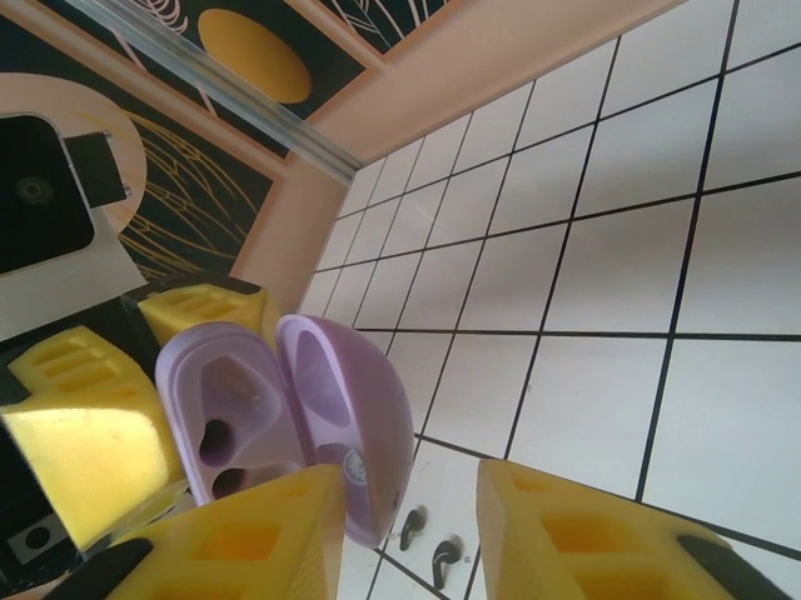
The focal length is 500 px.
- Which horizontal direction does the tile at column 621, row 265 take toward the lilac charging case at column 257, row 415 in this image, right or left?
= left
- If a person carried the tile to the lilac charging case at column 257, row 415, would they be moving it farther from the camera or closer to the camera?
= closer
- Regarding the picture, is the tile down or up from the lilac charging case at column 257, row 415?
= up
